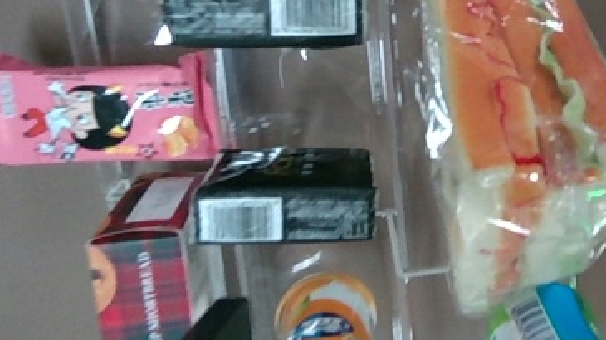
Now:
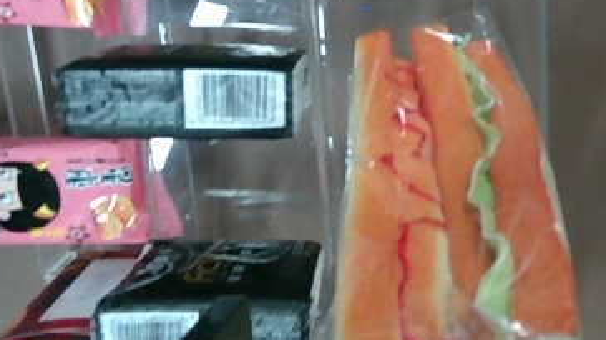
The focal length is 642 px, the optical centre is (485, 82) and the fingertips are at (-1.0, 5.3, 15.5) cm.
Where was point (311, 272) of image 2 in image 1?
[369, 170]
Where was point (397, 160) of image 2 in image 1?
[477, 38]
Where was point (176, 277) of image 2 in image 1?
[257, 172]
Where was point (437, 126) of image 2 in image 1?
[502, 15]
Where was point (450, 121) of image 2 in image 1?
[513, 11]
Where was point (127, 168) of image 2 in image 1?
[189, 91]
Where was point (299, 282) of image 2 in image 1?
[362, 176]
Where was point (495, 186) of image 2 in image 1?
[557, 54]
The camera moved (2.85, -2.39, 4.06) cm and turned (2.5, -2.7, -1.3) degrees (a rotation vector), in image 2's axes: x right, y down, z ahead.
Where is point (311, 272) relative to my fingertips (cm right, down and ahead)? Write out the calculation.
Same point in image 1: (369, 170)
Lens distortion: small
Corrected for the turn = (369, 170) rotated by (-2.5, 2.7, 1.3) degrees = (397, 196)
Shift in x = 397 − 311 = 86 px
Pixels from centre = 397 − 485 = -88 px
Depth = (focal length × move right − pixels from centre × move ahead) ÷ shift = (642 × 2.85 − (-88) × 4.06) ÷ 86 = (1829.7 − (-357.28)) ÷ 86 = 2186.98 ÷ 86 = 25.4 cm
Right of the camera = (x − centre x) × depth ÷ focal length = (311 − 485) × 25.4 ÷ 642 = -6.9 cm
Down from the camera = (y − centre y) × depth ÷ focal length = (272 − 82) × 25.4 ÷ 642 = 7.5 cm
Offset = (right, down, depth) − fingertips = (-6.9, 7.5, 25.4) − (-1.0, 5.3, 15.5) = (-5.9, 2.2, 9.9) cm
Between the fingers? no
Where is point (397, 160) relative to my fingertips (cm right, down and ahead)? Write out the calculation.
Same point in image 1: (477, 38)
Lens distortion: small
Corrected for the turn = (477, 38) rotated by (-2.5, 2.7, 1.3) degrees = (508, 66)
Shift in x = 508 − 397 = 111 px
Pixels from centre = 508 − 485 = 23 px
Depth = (focal length × move right − pixels from centre × move ahead) ÷ shift = (642 × 2.85 − 23 × 4.06) ÷ 111 = (1829.7 − 93.38) ÷ 111 = 1736.32 ÷ 111 = 15.6 cm
Right of the camera = (x − centre x) × depth ÷ focal length = (397 − 485) × 15.6 ÷ 642 = -2.1 cm
Down from the camera = (y − centre y) × depth ÷ focal length = (160 − 82) × 15.6 ÷ 642 = 1.9 cm
Offset = (right, down, depth) − fingertips = (-2.1, 1.9, 15.6) − (-1.0, 5.3, 15.5) = (-1.1, -3.4, 0.1) cm
Between the fingers? no
